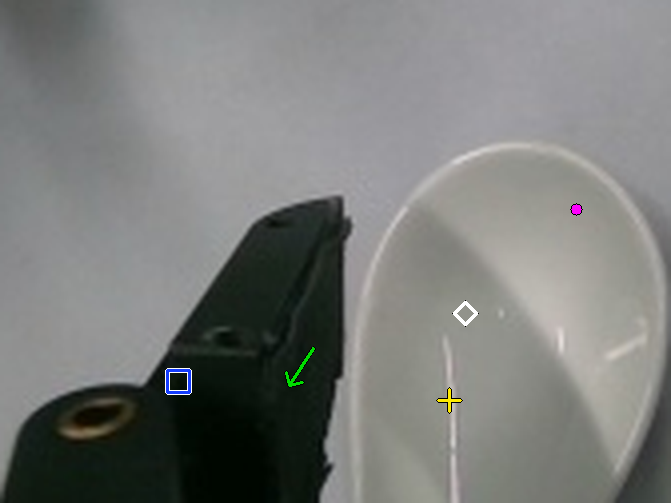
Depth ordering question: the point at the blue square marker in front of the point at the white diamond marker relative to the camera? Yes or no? Yes.
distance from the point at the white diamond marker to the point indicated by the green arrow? About 0.054 m.
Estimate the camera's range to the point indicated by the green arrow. About 0.073 m.
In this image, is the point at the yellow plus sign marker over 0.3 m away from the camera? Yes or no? No.
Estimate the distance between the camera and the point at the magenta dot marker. About 0.111 m.
